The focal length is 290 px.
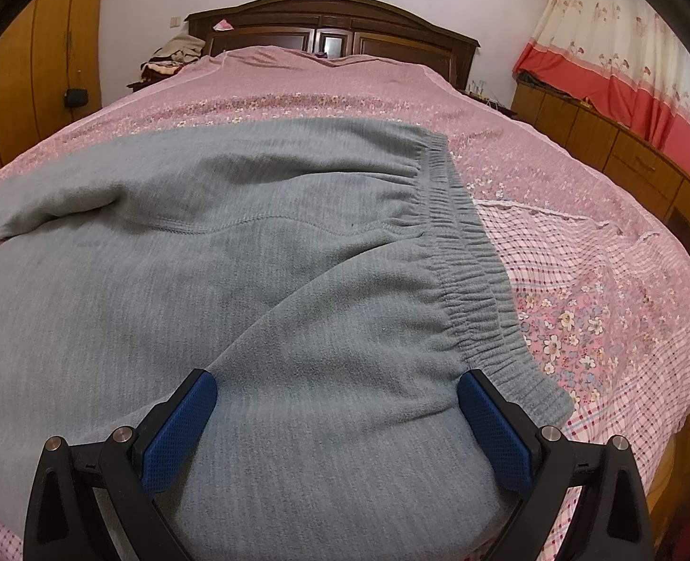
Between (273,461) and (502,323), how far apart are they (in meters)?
0.109

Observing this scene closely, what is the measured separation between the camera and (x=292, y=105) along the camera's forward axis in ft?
1.028

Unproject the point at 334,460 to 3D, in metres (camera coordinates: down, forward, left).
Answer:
(0.053, 0.074, 0.003)

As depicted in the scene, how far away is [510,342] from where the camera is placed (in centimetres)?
11.2

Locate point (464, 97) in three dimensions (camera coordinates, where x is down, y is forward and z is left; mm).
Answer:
(-908, 1143, -593)

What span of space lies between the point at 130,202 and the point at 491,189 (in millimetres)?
260

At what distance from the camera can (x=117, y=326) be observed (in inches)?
3.59

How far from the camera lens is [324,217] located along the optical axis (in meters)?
0.149

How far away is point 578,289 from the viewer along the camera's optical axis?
0.139 m

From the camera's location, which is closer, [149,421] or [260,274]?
[149,421]

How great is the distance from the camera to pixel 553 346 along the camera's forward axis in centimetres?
11.5

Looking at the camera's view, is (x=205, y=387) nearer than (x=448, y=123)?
Yes

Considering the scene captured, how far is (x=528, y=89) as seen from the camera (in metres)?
1.600

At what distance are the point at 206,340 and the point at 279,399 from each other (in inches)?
1.42

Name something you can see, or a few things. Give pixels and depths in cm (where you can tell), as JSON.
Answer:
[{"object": "pants", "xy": [243, 279], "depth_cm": 11.5}, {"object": "elastic waistband", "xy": [475, 274], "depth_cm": 13.5}, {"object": "dark wooden headboard", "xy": [338, 23]}]

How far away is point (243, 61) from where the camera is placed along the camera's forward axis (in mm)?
1162

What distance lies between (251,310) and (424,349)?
0.223ft

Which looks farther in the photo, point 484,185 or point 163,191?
point 484,185
